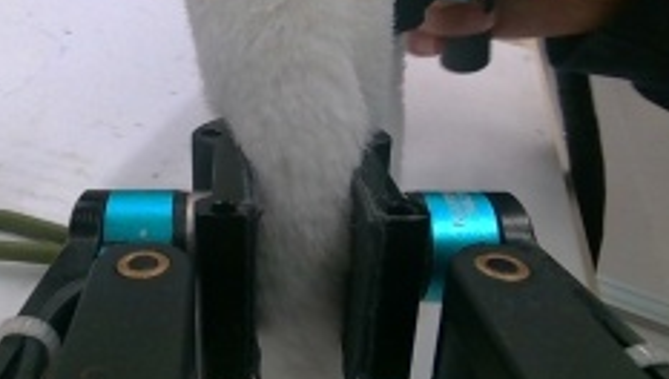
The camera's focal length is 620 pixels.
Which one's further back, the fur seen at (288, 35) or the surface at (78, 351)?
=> It would be the fur seen at (288, 35).
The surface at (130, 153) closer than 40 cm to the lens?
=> yes
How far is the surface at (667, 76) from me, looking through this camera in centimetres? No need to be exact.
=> Its depth is about 35 cm.
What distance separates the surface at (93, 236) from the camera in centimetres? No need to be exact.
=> Somewhere near 8 cm.
